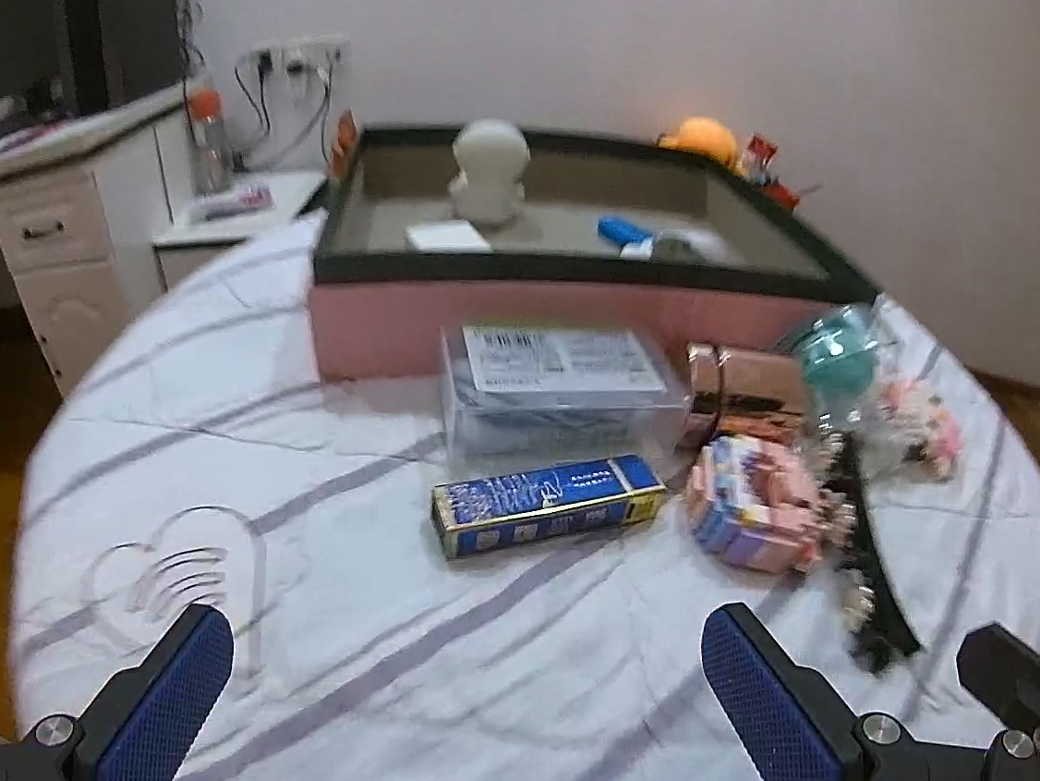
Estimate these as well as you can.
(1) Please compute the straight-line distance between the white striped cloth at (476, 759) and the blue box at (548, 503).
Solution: Around 8.3 centimeters.
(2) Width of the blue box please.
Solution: Around 2.4 centimeters.
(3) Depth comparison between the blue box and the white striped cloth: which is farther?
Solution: The blue box.
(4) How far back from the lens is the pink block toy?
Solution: Around 17.3 centimeters.
